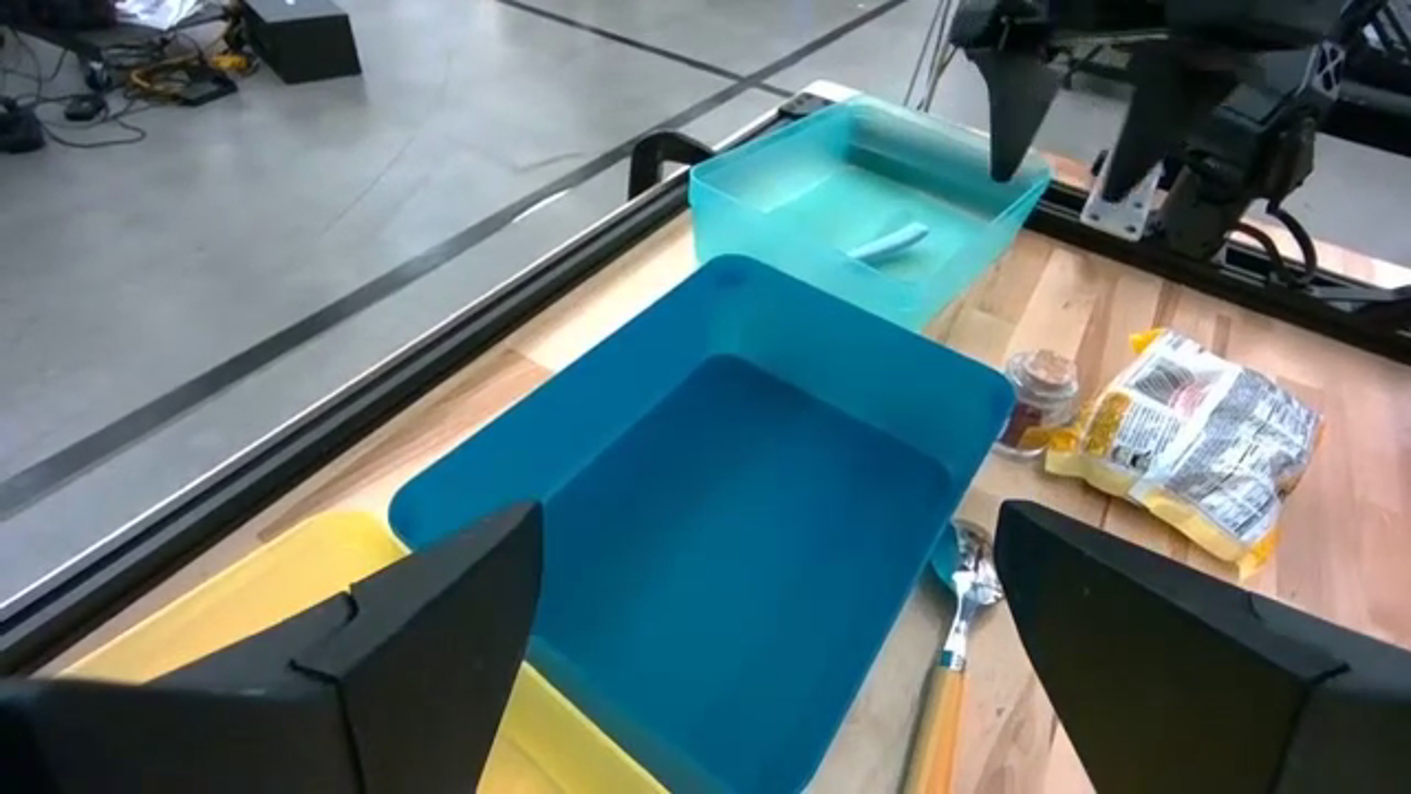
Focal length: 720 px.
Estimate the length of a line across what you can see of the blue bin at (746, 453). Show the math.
Real size ~ 20.3 cm
Opposite edges: (514, 406), (895, 615)
Size in pixels = sqrt((895 - 514)**2 + (615 - 406)**2) = 435 px
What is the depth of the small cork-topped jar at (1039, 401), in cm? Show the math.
Real size ~ 6.4 cm
Opposite edges: (1033, 455), (1045, 349)
Size in pixels = sqrt((1045 - 1033)**2 + (455 - 349)**2) = 107 px
Distance from the camera = focal length * real size / size in pixels = 720 * 6.4 / 107 = 43.1 cm
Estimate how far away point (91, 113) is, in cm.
246.8
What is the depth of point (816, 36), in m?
3.810
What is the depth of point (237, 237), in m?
2.050
